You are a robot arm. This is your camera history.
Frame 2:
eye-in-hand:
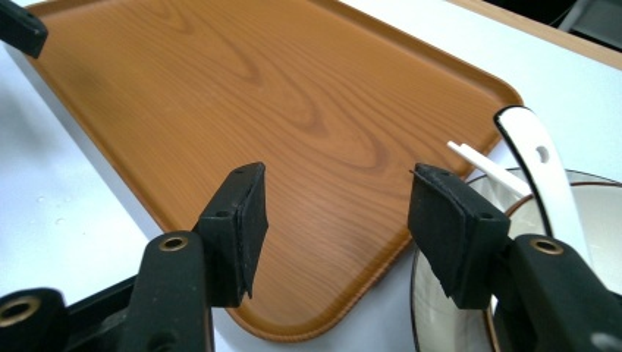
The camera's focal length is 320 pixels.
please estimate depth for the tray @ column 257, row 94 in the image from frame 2 9.7 inches
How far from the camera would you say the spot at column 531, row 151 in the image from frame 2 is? 4.3 inches
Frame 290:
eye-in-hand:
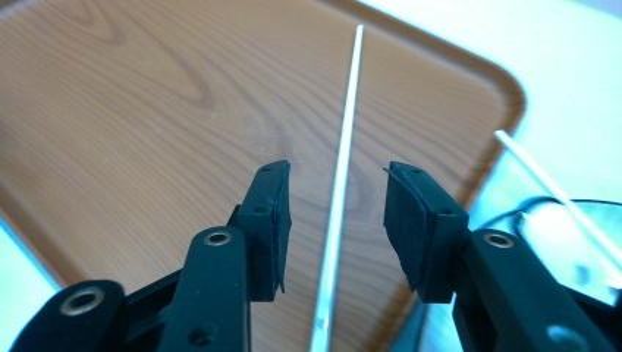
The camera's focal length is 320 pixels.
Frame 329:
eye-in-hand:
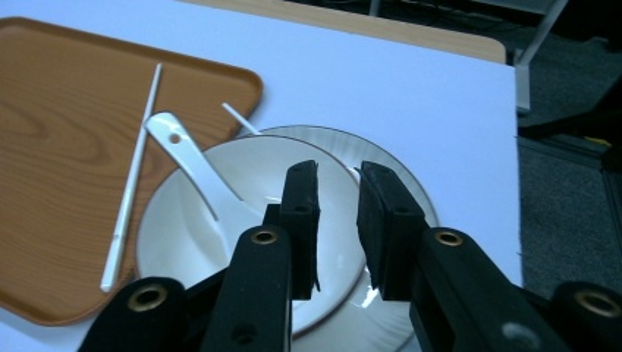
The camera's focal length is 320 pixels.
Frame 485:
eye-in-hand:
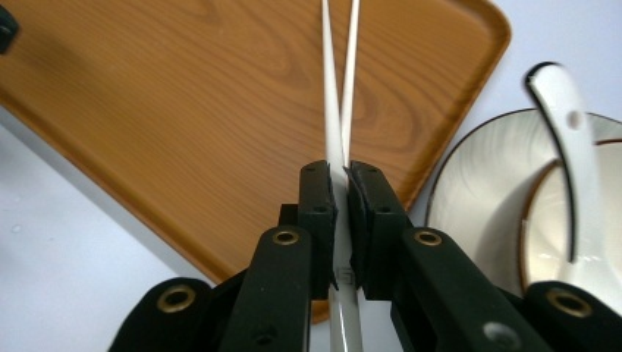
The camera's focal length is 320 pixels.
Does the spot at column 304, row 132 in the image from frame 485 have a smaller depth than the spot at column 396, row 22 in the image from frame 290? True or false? True
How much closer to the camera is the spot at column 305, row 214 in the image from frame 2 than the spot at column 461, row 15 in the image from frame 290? 3.1 inches
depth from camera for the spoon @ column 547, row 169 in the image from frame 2 4.3 inches
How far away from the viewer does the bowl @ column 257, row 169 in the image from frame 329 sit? 7.5 inches
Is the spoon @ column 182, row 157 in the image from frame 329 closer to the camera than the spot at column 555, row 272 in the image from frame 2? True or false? False
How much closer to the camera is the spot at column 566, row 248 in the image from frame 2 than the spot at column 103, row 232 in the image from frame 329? 6.4 inches
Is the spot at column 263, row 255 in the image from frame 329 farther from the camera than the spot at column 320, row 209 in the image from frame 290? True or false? False
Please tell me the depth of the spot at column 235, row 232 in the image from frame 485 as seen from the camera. 6.1 inches
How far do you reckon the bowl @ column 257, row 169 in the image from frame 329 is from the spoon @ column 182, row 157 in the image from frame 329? 1.7 inches
